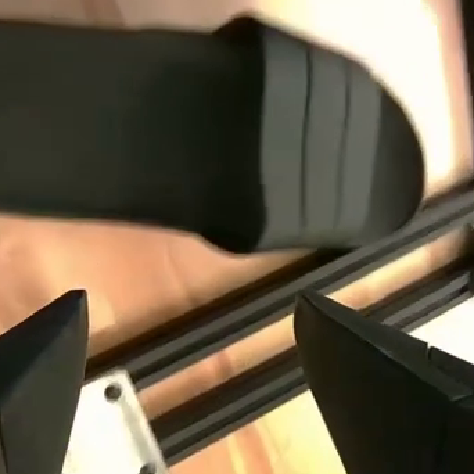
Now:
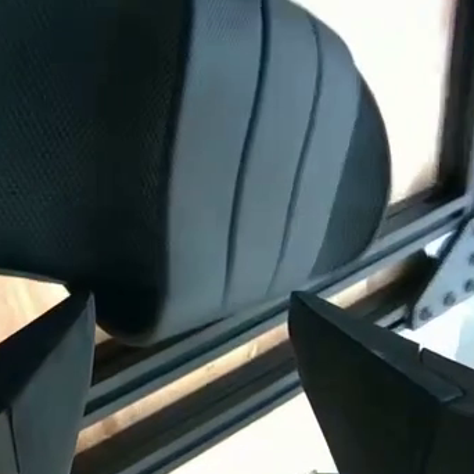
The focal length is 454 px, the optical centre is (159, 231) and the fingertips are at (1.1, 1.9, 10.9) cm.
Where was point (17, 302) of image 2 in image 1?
[161, 262]
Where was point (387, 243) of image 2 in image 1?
[435, 217]
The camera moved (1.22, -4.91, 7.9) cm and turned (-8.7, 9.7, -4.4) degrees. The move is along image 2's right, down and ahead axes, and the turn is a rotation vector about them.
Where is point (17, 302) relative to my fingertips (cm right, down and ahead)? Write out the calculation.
Match in image 1: (161, 262)
Lens distortion: small
With the camera's turn undone = (161, 262) rotated by (8.7, -9.7, 4.4) degrees = (84, 190)
Parallax in y = 190 − 302 = -112 px
Pixels from centre = 190 − 231 = -41 px
Depth = (focal length × move down − pixels from centre × move ahead) ÷ parallax = (454 × (-4.91) − (-41) × 7.9) ÷ (-112) = (-2229.14 − (-323.9)) ÷ (-112) = -1905.24 ÷ (-112) = 17.0 cm
Right of the camera = (x − centre x) × depth ÷ focal length = (17 − 159) × 17.0 ÷ 454 = -5.3 cm
Down from the camera = (y − centre y) × depth ÷ focal length = (302 − 231) × 17.0 ÷ 454 = 2.7 cm
From the fingertips = (right, down, depth) − fingertips = (-5.3, 2.7, 17.0) − (1.1, 1.9, 10.9) = (-6.4, 0.8, 6.1) cm
Would closing now pinch that exact spot? no
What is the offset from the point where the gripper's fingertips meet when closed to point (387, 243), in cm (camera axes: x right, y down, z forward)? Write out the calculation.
Match in image 1: (435, 217)
Lens distortion: small
With the camera's turn undone = (435, 217) rotated by (8.7, -9.7, 4.4) degrees = (344, 168)
Parallax in y = 168 − 243 = -75 px
Pixels from centre = 168 − 231 = -63 px
Depth = (focal length × move down − pixels from centre × move ahead) ÷ parallax = (454 × (-4.91) − (-63) × 7.9) ÷ (-75) = (-2229.14 − (-497.7)) ÷ (-75) = -1731.44 ÷ (-75) = 23.1 cm
Right of the camera = (x − centre x) × depth ÷ focal length = (387 − 159) × 23.1 ÷ 454 = 11.6 cm
Down from the camera = (y − centre y) × depth ÷ focal length = (243 − 231) × 23.1 ÷ 454 = 0.6 cm
From the fingertips = (right, down, depth) − fingertips = (11.6, 0.6, 23.1) − (1.1, 1.9, 10.9) = (10.5, -1.3, 12.2) cm
Would closing now pinch that exact spot? no
